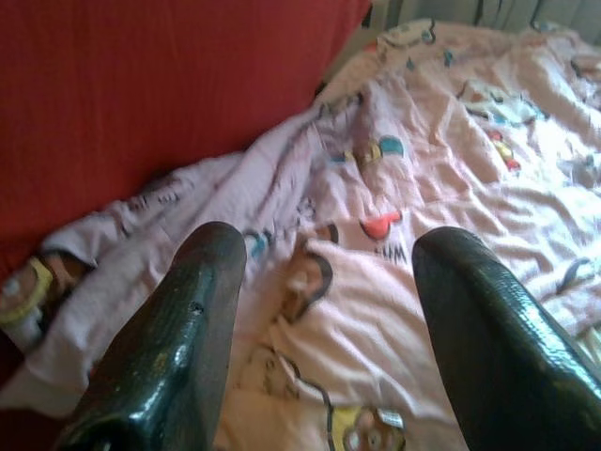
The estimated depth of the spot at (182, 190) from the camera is nineteen inches.
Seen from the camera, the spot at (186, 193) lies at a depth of nineteen inches.
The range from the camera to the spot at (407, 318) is thirteen inches.
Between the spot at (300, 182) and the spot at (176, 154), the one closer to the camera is the spot at (176, 154).
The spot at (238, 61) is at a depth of seventeen inches.
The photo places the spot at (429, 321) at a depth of four inches.
